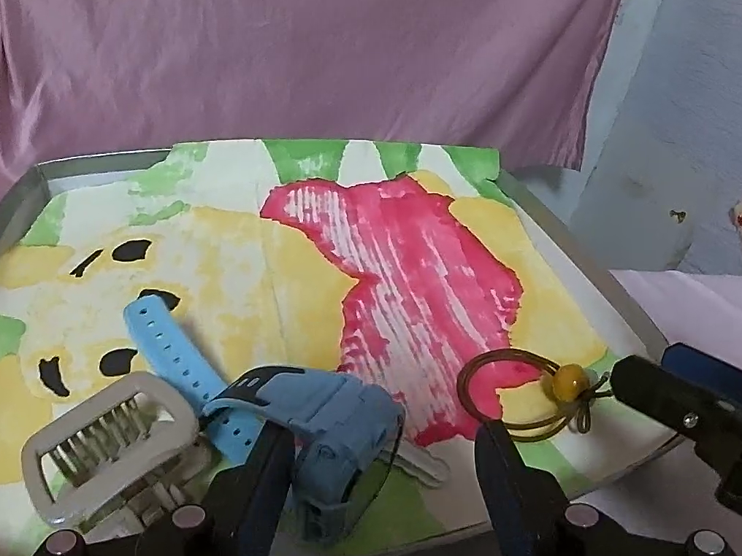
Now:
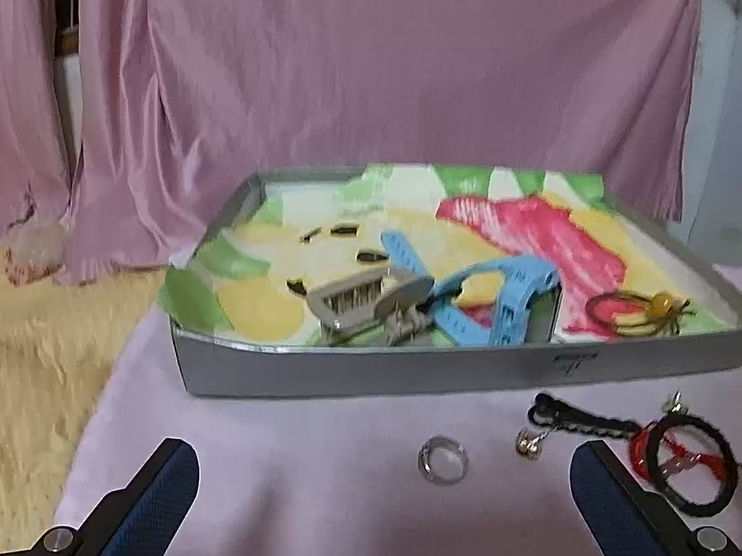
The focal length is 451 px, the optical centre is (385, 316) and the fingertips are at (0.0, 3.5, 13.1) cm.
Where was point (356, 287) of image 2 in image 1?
[91, 424]
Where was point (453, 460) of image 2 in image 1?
out of view
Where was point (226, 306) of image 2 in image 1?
out of view
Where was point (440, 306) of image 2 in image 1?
[224, 422]
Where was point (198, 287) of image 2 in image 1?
out of view
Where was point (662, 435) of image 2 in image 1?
out of view
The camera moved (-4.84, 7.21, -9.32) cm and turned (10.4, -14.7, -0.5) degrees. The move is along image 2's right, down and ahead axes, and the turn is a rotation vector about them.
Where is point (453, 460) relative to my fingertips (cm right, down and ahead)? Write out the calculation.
Same point in image 1: out of view, so can't triangulate
Depth by eye ≈ 17.6 cm
Right of the camera ≈ 2.8 cm
Down from the camera ≈ 5.9 cm
Offset = (right, down, depth) − fingertips = (2.8, 5.9, 17.6) − (0.0, 3.5, 13.1) = (2.8, 2.4, 4.5) cm
Is that point where the fingertips would close? no
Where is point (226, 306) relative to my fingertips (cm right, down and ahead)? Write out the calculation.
Same point in image 1: out of view, so can't triangulate
Depth by eye ≈ 23.5 cm
Right of the camera ≈ -8.7 cm
Down from the camera ≈ -0.6 cm
Offset = (right, down, depth) − fingertips = (-8.7, -0.6, 23.5) − (0.0, 3.5, 13.1) = (-8.7, -4.1, 10.4) cm
Is that point where the fingertips would close? no
